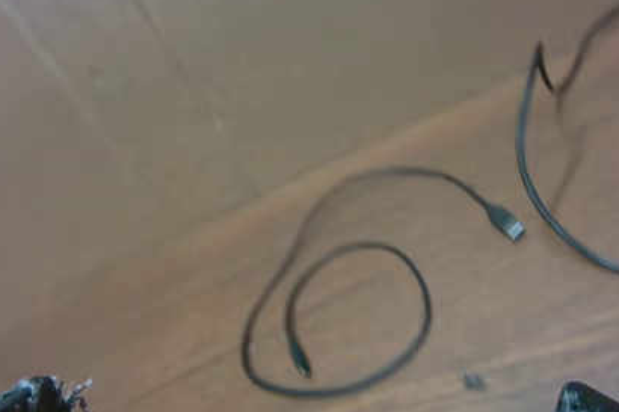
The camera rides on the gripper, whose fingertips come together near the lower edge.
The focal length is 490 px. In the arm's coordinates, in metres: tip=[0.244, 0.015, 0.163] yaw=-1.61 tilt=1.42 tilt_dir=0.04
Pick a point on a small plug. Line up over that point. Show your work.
Small plug: at (505, 221)
Going straight down, the gripper lands: below the image
Error right in the image ≈ 0.069 m
Error up in the image ≈ 0.255 m
Image right, in the arm's axes = (cos(yaw), sin(yaw)) = (cos(-1.61), sin(-1.61)) = (-0.039, -0.999)
Image up, in the arm's axes = (-sin(yaw), cos(yaw)) = (0.999, -0.039)
Move = error right * image right + error up * image up = 0.069 * (-0.039, -0.999) + 0.255 * (0.999, -0.039) = (0.252, -0.079) m
Target = tip + move = (0.244, 0.015) + (0.252, -0.079) = (0.496, -0.064) m
Distance to move = sqrt(0.252^2 + (-0.079)^2) = 0.264 m
Lined up before moving (within 0.02 m)? 0.264 >= 0.02, so no
